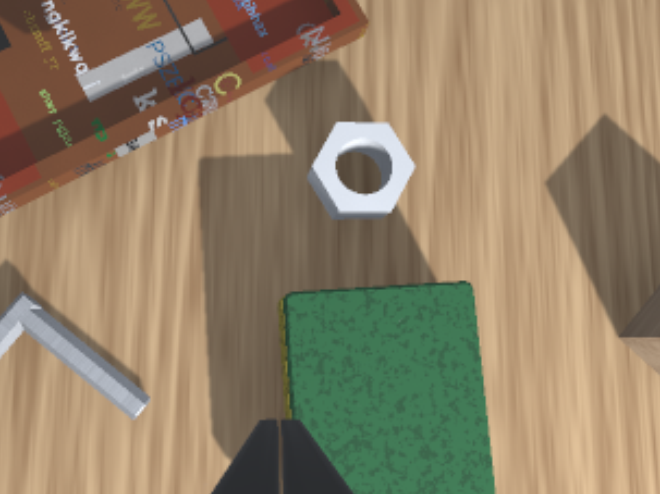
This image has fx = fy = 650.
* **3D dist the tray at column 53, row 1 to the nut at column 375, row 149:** 0.133 m
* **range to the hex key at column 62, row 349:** 0.216 m
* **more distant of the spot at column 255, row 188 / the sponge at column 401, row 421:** The spot at column 255, row 188
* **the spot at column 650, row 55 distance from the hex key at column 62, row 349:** 0.253 m
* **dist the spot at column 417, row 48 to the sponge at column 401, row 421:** 0.142 m
